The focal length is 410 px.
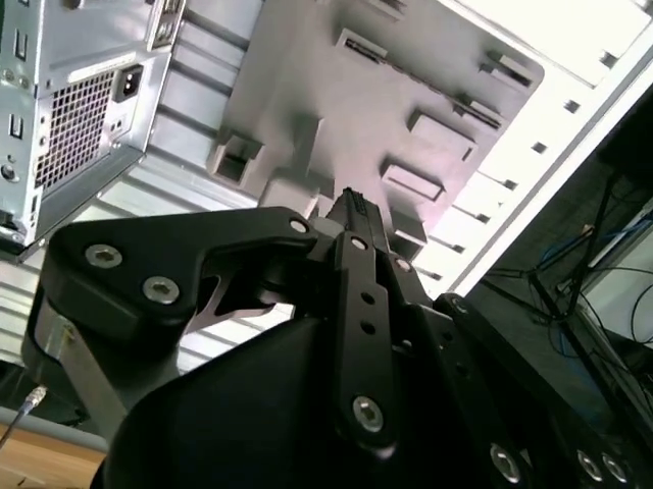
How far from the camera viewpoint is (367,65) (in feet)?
1.033

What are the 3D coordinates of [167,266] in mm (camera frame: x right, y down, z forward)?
(-31, 5, 80)

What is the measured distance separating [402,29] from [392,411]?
11.92 inches

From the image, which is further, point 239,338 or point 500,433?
point 239,338

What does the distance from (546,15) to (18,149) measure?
0.351m

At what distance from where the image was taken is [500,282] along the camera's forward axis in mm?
1350

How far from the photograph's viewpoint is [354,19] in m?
0.298

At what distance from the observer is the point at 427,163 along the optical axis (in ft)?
1.163

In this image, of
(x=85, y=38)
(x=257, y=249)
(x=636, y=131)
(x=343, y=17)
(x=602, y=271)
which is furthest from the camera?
(x=602, y=271)

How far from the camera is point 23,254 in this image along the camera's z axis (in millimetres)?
224

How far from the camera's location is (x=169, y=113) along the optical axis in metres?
0.348

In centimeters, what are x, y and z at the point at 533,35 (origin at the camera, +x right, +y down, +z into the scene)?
(15.8, -15.8, 30.4)

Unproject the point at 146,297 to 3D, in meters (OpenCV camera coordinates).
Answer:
(-0.032, 0.010, 0.071)

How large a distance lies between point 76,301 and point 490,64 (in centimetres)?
32.3

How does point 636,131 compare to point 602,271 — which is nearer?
point 636,131

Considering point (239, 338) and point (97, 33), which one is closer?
point (97, 33)

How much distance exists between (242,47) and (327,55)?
6.8 cm

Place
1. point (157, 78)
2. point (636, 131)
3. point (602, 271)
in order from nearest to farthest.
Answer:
point (157, 78) → point (636, 131) → point (602, 271)

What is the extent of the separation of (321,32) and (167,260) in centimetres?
27.7

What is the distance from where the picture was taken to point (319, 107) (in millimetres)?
334

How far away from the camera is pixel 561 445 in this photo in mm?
80

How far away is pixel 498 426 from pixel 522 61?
0.306 meters

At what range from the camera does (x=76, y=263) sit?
0.071m
